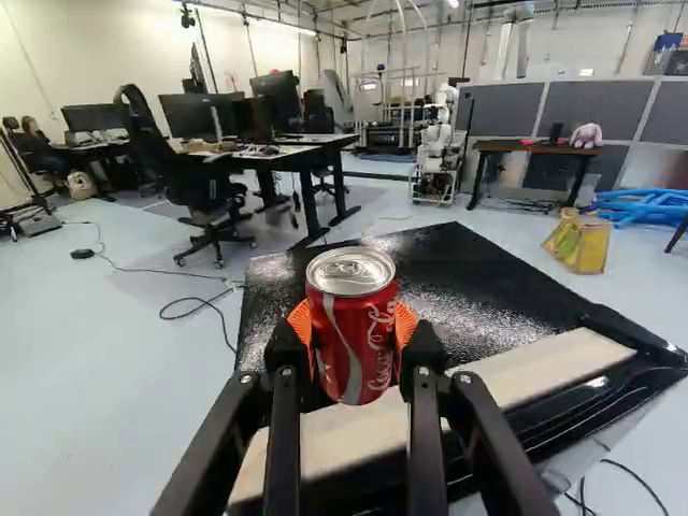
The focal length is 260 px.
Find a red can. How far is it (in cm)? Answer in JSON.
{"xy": [333, 271], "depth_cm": 16.2}
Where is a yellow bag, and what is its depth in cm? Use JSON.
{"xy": [578, 242], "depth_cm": 176.3}
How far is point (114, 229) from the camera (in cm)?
277.5
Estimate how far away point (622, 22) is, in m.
4.695
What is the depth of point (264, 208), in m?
3.158
